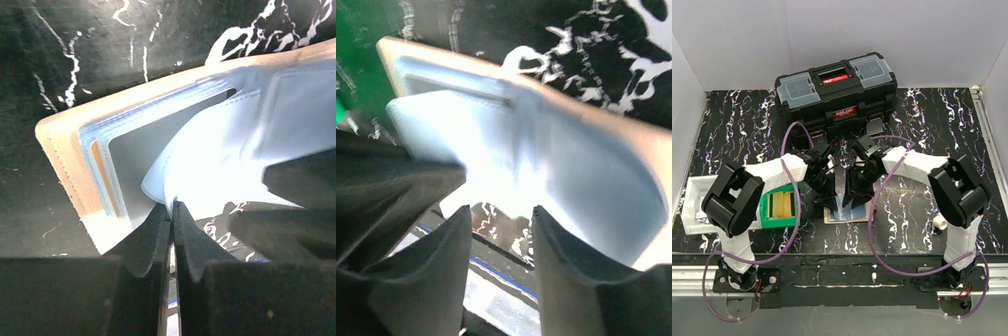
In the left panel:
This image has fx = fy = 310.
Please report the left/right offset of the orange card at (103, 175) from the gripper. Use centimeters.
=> My estimate is 2.7cm to the left.
